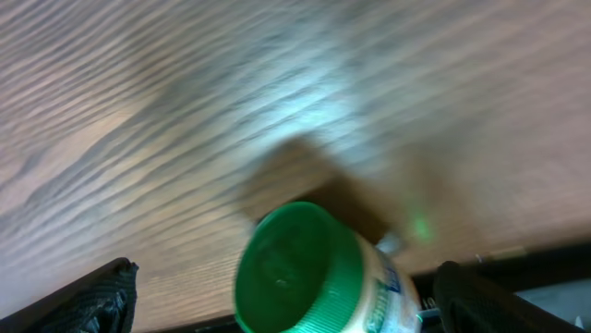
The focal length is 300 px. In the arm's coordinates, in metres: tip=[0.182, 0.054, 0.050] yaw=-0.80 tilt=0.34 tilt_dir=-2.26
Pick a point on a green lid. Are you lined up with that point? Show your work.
Green lid: pixel (300, 269)
Going straight down, the gripper lands at: (288, 149)
Offset right in the picture ~ 0.004 m
Offset up in the picture ~ -0.035 m
Picture right, in the arm's axes = (cos(yaw), sin(yaw)) = (cos(-0.80), sin(-0.80)) = (0.697, -0.717)
Picture up, in the arm's axes = (-sin(yaw), cos(yaw)) = (0.717, 0.697)
Move = offset right * picture right + offset up * picture up = 0.004 * (0.697, -0.717) + (-0.035) * (0.717, 0.697) = (-0.022, -0.027) m
New position = tip + move = (0.182, 0.054) + (-0.022, -0.027) = (0.160, 0.027) m
Length of the move = sqrt((-0.022)**2 + (-0.027)**2) = 0.035 m
Lined up (within 0.02 m)? 0.035 >= 0.02, so no
